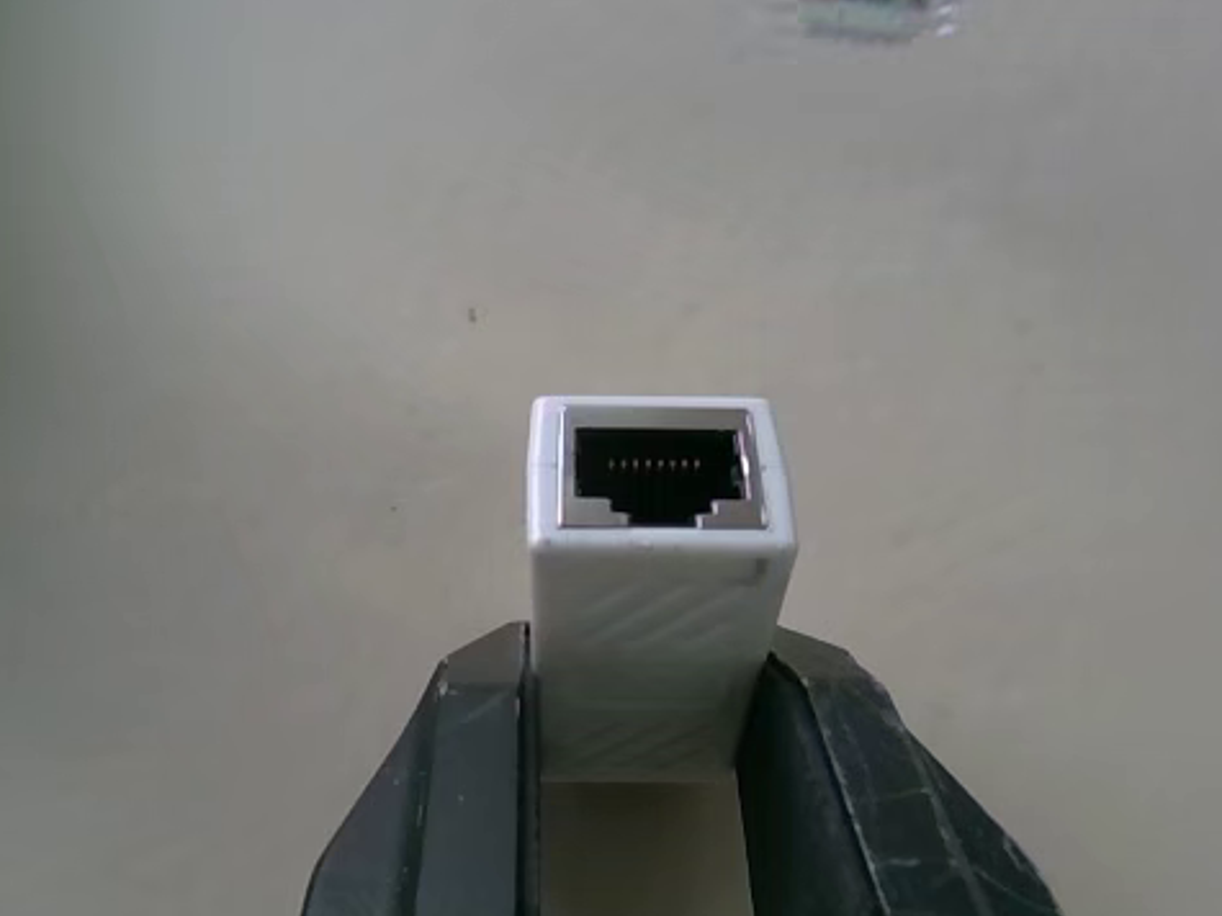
**Question:** Need depth of the white coupler from the camera.
**Answer:** 8 cm

**Question:** Estimate the physical length of the white coupler from the picture.
**Answer:** 4 cm

**Question:** Does the width of the white coupler exceed 4 cm?
**Answer:** no

